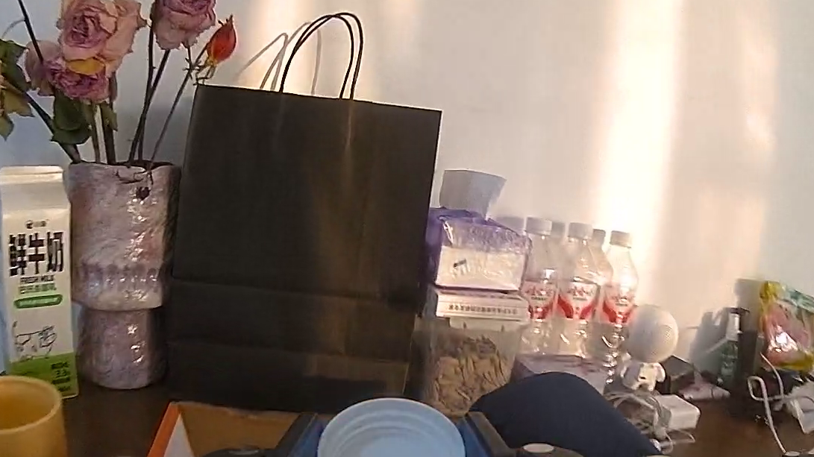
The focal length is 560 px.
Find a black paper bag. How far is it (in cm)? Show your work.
Location: (307, 247)
Edges: (172, 241), (426, 266)
Size in pixels = sqrt((426 - 172)**2 + (266 - 241)**2) = 255 px
True size ~ 26.1 cm
Distance from the camera = focal length * true size / size in pixels = 560 * 26.1 / 255 = 57.3 cm
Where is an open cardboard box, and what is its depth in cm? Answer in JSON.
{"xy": [247, 426], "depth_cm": 40.8}
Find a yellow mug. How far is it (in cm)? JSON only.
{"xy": [4, 449], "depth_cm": 29.1}
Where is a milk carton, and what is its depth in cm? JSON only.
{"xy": [35, 277], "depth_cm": 45.3}
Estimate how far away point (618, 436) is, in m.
0.19
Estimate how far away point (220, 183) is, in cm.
52.7
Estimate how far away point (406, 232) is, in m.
0.56
